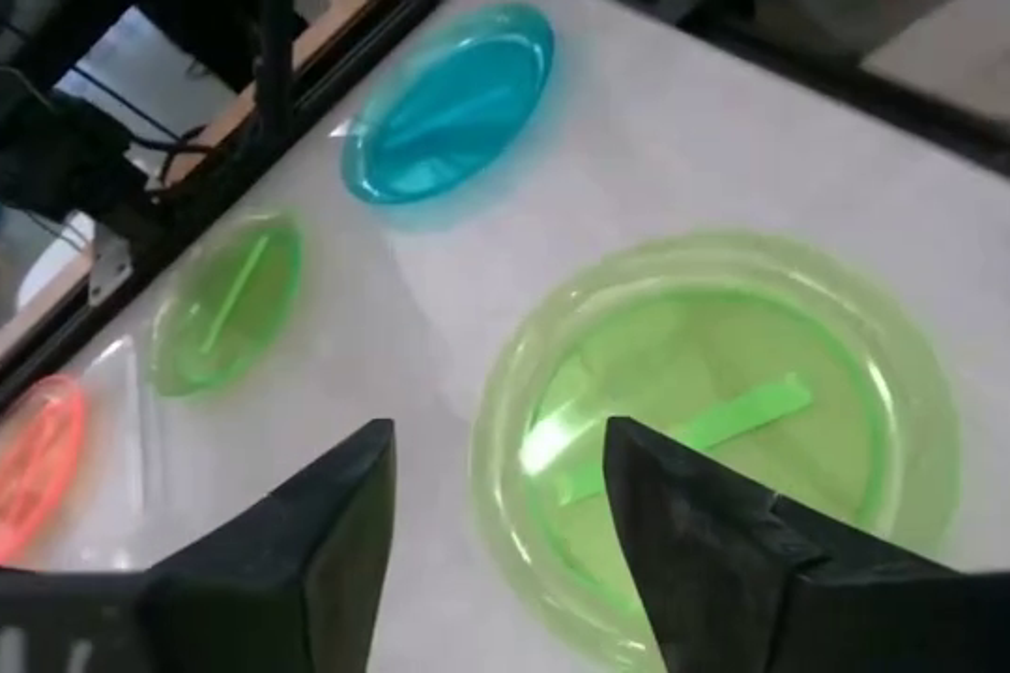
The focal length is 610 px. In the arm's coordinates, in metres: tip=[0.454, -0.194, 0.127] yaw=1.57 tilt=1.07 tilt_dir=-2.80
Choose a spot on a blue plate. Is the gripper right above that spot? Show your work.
Blue plate: at (451, 101)
Going straight down, the gripper lands at: (692, 593)
Error right in the image: about -0.074 m
Error up in the image: about 0.298 m
Image right, in the arm's axes = (cos(yaw), sin(yaw)) = (cos(1.57), sin(1.57)) = (0.001, 1.000)
Image up, in the arm's axes = (-sin(yaw), cos(yaw)) = (-1.000, 0.001)
Move = error right * image right + error up * image up = -0.074 * (0.001, 1.000) + 0.298 * (-1.000, 0.001) = (-0.298, -0.074) m
New position = tip + move = (0.454, -0.194) + (-0.298, -0.074) = (0.156, -0.268) m
Distance to move = sqrt((-0.298)^2 + (-0.074)^2) = 0.307 m
Lined up (within 0.02 m)? 0.307 >= 0.02, so no
